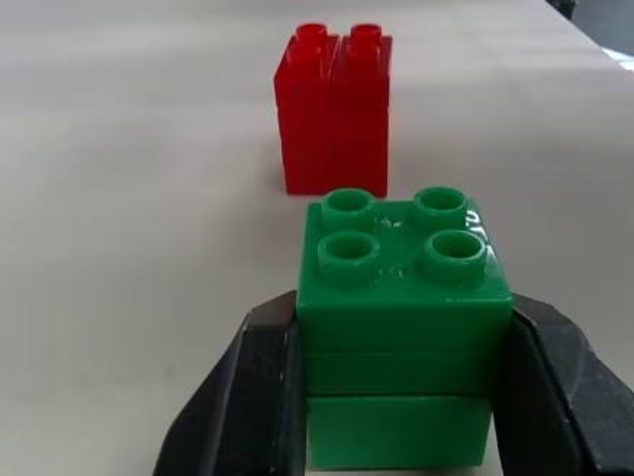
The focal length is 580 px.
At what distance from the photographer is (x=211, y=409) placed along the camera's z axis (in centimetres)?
7.3

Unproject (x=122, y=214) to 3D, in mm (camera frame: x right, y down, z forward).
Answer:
(-56, -7, 168)

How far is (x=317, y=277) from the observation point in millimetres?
88

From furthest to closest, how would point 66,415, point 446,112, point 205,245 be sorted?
point 446,112 > point 205,245 > point 66,415

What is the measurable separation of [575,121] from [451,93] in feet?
0.158

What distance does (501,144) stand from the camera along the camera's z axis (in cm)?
19.1

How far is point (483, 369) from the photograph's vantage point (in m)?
0.087

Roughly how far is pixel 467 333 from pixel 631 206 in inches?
4.07

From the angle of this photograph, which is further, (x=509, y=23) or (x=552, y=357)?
(x=509, y=23)

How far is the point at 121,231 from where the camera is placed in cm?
16.0

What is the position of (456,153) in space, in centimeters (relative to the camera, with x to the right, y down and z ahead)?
(4.5, -2.7, 18.7)

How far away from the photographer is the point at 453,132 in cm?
19.8

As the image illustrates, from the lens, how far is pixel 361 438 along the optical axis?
0.092 metres

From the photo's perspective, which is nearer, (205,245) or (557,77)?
(205,245)

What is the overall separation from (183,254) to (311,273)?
7.0cm

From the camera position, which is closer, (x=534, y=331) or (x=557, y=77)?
(x=534, y=331)

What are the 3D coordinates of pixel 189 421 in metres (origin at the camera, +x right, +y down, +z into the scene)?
(-0.017, 0.024, 0.075)

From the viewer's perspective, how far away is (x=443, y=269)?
0.082 metres

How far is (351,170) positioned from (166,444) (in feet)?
0.340

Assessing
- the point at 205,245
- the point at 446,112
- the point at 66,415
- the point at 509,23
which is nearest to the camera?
the point at 66,415

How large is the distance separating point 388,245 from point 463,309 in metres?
0.018

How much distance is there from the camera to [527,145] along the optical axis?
7.46 inches
